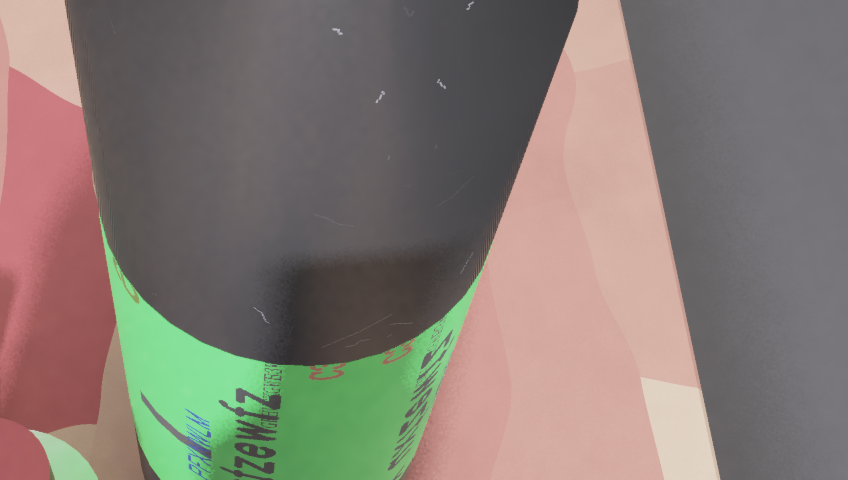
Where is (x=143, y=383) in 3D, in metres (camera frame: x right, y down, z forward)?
(-0.068, 0.035, 0.303)

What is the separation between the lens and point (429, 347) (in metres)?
0.275

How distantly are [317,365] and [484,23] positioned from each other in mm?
95

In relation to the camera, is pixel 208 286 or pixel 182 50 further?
pixel 208 286

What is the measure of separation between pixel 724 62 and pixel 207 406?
1.138 m

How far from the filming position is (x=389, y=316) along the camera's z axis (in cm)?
24.4

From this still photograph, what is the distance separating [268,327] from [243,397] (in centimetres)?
3.7

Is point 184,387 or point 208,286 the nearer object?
point 208,286

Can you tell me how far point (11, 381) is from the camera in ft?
1.336

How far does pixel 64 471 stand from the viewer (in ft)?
1.012

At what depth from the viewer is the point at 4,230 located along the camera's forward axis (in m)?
0.434

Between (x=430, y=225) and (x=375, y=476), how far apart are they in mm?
136

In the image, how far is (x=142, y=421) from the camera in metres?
0.333

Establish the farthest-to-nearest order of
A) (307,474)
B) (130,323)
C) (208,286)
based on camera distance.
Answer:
(307,474) → (130,323) → (208,286)

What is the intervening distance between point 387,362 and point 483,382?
169mm

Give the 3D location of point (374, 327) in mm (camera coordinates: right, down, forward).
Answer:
(-10, 17, 246)

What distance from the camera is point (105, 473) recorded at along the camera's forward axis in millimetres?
396

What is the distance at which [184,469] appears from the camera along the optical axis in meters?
0.329

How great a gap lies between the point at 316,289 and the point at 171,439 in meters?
0.109

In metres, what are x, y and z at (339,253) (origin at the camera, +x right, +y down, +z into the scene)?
(-0.015, 0.002, 0.216)

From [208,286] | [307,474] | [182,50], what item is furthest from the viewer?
[307,474]

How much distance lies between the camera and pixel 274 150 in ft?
0.620

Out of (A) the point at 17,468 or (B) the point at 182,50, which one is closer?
(B) the point at 182,50
